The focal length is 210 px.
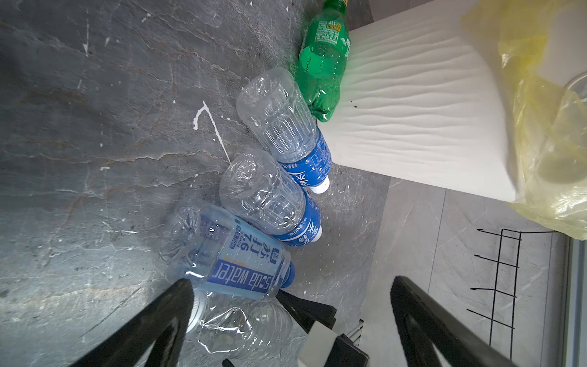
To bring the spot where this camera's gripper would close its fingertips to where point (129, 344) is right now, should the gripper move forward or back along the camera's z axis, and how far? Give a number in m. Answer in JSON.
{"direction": "back", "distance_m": 0.033}

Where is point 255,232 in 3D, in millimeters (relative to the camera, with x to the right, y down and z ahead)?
(-34, 49, 184)

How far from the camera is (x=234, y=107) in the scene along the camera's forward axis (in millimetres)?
209

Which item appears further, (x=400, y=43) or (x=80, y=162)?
(x=400, y=43)

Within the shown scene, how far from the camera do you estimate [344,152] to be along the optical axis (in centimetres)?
32.8

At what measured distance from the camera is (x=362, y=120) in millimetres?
276

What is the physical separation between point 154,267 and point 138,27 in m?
0.169

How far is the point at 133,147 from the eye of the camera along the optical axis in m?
0.148

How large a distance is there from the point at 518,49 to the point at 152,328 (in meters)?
0.290

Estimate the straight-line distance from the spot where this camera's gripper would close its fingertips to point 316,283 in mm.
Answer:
356

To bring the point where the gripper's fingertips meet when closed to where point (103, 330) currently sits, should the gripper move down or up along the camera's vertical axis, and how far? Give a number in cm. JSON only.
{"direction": "down", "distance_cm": 5.6}

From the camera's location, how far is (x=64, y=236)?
5.01 inches

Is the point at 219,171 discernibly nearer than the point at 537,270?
Yes

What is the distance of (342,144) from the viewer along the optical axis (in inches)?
12.45

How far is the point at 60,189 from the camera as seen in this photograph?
0.404 ft

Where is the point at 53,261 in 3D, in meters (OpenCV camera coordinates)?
(-0.146, 0.050, 0.125)

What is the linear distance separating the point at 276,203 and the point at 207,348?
175 mm

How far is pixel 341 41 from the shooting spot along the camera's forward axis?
0.243m

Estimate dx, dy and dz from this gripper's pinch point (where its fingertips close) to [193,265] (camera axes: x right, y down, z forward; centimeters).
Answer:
(-6.9, 0.9, 4.9)

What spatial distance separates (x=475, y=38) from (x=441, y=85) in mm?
42

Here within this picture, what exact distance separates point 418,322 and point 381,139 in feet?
0.743

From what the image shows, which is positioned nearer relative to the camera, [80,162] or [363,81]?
[80,162]

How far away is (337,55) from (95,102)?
0.228 metres

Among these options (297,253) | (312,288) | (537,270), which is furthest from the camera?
(537,270)

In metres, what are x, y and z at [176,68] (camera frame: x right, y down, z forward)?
(-0.093, -0.078, 0.162)

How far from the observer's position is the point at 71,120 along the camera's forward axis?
123 mm

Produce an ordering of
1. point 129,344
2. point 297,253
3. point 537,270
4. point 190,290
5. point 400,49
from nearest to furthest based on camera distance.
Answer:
point 129,344 < point 190,290 < point 400,49 < point 297,253 < point 537,270
